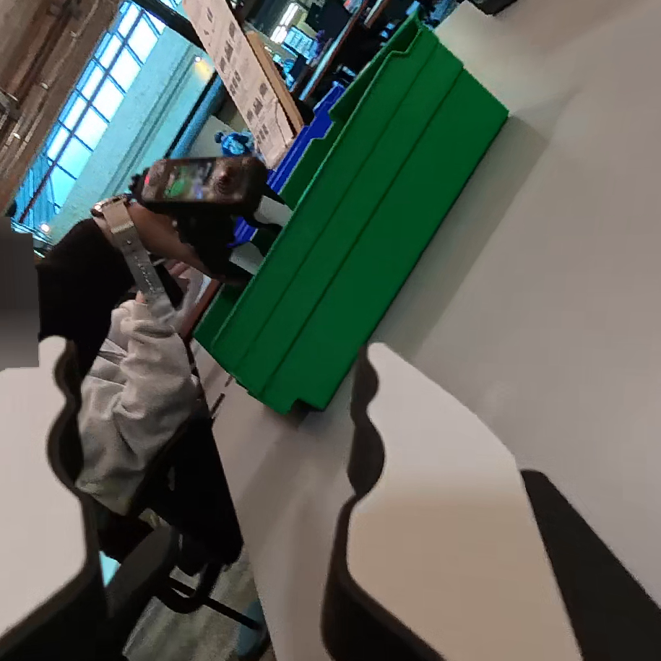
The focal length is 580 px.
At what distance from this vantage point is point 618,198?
297 mm

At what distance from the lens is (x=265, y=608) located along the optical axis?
0.338 m

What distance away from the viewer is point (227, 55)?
1.344 m

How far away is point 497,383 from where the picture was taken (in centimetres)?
28.4

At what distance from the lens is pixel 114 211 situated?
0.531m

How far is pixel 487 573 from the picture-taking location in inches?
3.05

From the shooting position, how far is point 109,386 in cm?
106.7

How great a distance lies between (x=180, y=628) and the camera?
2549 millimetres
